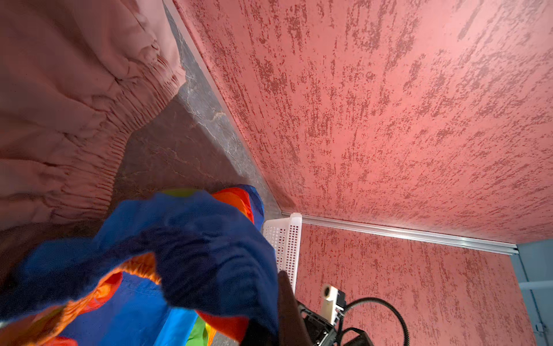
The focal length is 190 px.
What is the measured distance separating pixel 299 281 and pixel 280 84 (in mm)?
821

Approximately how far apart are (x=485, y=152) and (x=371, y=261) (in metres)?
0.63

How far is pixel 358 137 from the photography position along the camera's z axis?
435 mm

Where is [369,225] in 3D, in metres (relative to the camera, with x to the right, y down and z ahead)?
(0.439, 0.235, 0.901)

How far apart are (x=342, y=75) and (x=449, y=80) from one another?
0.15 metres

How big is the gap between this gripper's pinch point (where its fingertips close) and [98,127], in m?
0.16

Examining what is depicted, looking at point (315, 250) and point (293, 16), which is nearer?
point (293, 16)

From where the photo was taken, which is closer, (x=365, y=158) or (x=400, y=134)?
(x=400, y=134)

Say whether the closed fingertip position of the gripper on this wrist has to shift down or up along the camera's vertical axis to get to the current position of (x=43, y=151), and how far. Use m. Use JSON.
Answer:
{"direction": "up", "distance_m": 0.063}

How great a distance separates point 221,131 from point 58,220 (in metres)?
0.29

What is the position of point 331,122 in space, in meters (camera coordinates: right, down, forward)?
(0.123, -0.098, 0.418)

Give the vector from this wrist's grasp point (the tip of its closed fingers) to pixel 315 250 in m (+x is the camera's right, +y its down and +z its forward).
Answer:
(0.199, 0.303, 0.846)

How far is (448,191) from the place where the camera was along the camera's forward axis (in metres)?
0.52

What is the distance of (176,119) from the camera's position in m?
0.29

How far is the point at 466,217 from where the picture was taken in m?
0.63

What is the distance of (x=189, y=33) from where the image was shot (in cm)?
31.0

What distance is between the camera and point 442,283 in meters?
0.77

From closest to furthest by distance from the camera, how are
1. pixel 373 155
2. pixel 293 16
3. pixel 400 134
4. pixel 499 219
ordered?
1. pixel 293 16
2. pixel 400 134
3. pixel 373 155
4. pixel 499 219

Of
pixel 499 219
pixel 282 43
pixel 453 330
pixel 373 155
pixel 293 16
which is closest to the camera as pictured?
pixel 293 16

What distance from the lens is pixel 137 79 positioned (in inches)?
6.04

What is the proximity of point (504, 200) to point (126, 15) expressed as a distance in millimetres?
810

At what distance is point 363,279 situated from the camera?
2.756ft

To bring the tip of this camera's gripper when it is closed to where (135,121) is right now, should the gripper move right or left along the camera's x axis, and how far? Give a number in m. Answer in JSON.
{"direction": "left", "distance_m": 0.117}

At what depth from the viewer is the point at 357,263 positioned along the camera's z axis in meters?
0.87

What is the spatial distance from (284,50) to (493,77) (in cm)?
30.2

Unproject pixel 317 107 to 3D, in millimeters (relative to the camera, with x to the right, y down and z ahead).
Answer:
(88, -122, 394)
